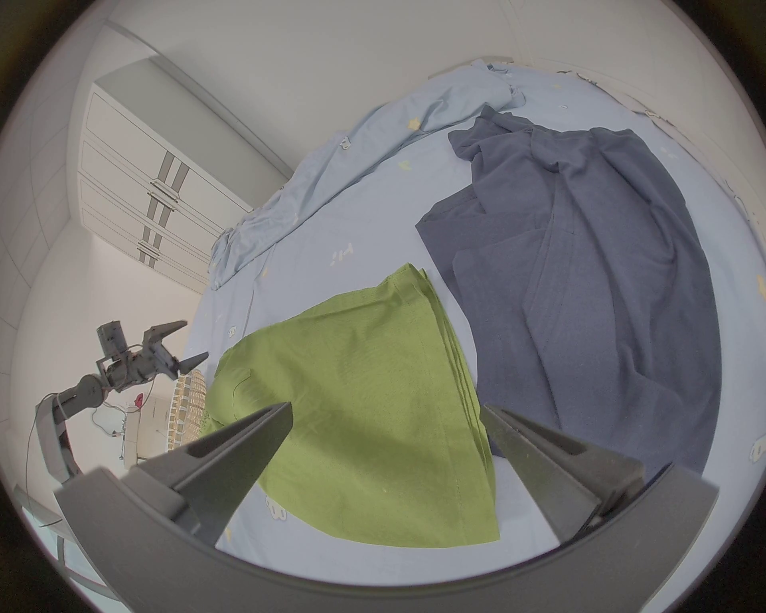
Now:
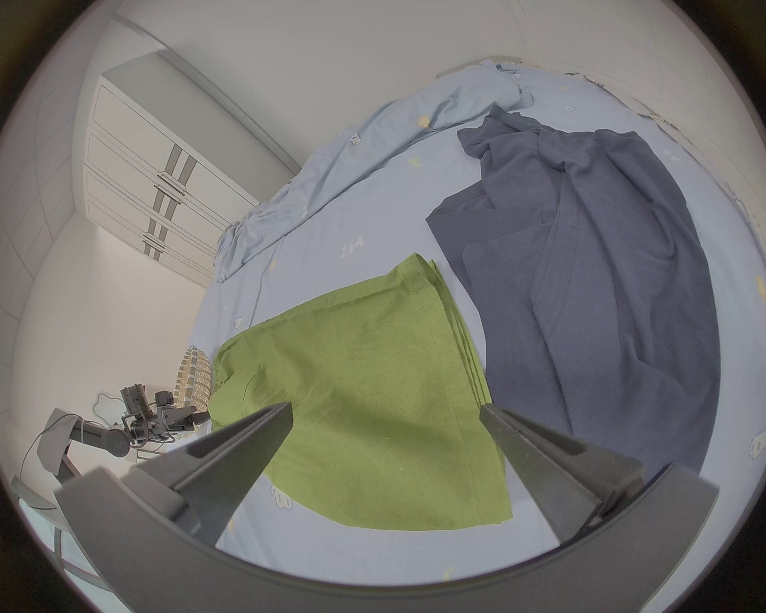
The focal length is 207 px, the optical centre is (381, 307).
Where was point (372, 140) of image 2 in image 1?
[362, 144]
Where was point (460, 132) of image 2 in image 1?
[450, 134]
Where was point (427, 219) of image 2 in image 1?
[417, 226]
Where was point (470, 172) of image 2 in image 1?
[460, 175]
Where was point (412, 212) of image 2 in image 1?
[401, 219]
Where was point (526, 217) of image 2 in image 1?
[519, 222]
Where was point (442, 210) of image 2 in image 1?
[432, 216]
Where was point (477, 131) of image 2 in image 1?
[468, 132]
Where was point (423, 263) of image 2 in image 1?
[416, 274]
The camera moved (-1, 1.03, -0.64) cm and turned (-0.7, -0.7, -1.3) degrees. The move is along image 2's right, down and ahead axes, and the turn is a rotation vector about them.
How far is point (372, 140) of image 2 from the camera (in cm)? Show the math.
Same point in image 1: (362, 144)
Lens distortion: too large to triangulate
Depth ≈ 43.5 cm
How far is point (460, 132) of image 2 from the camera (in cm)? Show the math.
Same point in image 1: (450, 134)
Lens distortion: too large to triangulate
Depth ≈ 32.6 cm
